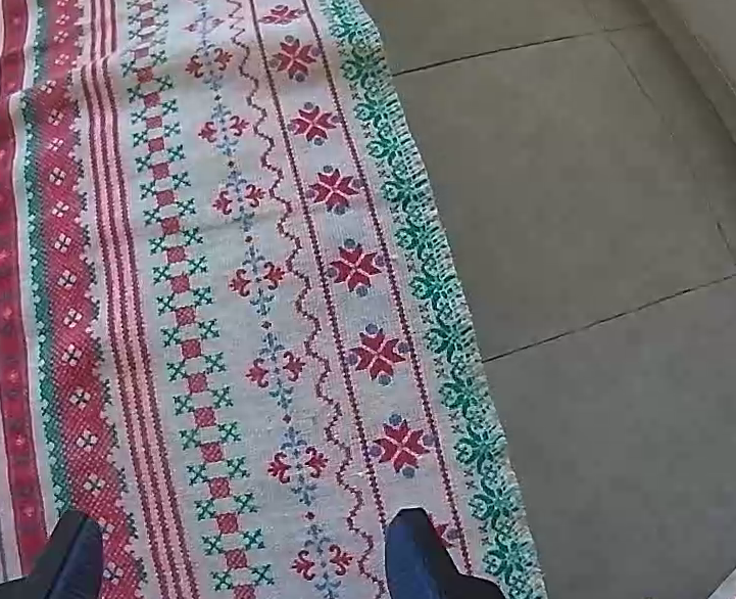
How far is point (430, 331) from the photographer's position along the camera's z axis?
0.194 meters

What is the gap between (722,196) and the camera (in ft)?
1.859

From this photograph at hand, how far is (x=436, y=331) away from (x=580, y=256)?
1.298 ft

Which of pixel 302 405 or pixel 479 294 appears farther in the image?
pixel 479 294

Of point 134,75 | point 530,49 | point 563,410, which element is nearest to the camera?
point 134,75

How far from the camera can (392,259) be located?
20.1 cm

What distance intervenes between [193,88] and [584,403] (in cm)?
41.3

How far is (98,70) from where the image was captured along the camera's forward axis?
222 millimetres

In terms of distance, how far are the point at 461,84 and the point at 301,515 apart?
527mm

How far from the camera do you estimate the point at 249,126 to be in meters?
0.218

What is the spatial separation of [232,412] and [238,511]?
0.031 metres

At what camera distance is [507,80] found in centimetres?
60.9

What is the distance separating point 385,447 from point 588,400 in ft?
1.234

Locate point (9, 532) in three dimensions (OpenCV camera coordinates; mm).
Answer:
(-119, 78, 175)

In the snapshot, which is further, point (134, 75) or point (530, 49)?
point (530, 49)

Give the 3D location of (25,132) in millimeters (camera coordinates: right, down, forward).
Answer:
(-137, -73, 224)

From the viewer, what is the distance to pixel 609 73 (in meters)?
0.612

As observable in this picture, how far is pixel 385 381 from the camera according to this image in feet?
0.621

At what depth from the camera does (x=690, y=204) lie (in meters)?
0.563

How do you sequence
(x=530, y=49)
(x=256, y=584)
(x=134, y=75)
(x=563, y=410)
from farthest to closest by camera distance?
(x=530, y=49) → (x=563, y=410) → (x=134, y=75) → (x=256, y=584)

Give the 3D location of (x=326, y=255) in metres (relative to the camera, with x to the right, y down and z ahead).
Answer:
(-0.013, -0.014, 0.201)

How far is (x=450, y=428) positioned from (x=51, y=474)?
12.9cm

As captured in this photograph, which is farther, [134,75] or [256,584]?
[134,75]
